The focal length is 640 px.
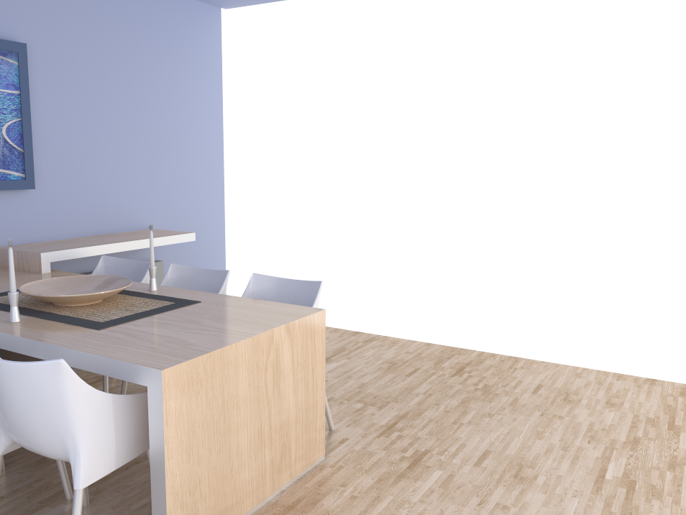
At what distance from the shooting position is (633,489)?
9.05ft

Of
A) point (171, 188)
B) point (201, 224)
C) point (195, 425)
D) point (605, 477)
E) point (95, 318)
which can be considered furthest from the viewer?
point (201, 224)

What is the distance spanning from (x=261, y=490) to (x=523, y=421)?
158cm

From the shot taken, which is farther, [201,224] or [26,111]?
[201,224]

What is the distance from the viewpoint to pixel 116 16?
4.57 m

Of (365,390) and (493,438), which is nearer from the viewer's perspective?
(493,438)

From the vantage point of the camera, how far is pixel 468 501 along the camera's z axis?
2642mm

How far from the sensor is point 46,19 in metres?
4.10

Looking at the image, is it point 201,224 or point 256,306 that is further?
point 201,224

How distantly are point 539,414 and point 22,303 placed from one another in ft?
8.94

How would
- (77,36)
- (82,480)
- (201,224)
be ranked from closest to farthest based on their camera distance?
(82,480)
(77,36)
(201,224)

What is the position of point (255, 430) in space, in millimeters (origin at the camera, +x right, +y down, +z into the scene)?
(-343, 678, 2502)

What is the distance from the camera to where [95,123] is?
14.7ft

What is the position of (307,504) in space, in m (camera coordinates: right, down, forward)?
(-0.15, 1.00, 2.60)

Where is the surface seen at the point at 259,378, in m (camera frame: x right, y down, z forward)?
(-0.33, 0.47, 2.50)

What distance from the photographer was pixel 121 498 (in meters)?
2.63

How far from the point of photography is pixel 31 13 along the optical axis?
4.01 meters

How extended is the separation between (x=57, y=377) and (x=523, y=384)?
2.94m

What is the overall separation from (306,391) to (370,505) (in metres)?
0.54

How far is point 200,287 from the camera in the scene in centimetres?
363

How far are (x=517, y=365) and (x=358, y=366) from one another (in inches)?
43.2

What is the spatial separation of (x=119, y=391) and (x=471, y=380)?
219cm

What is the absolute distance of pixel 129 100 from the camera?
186 inches
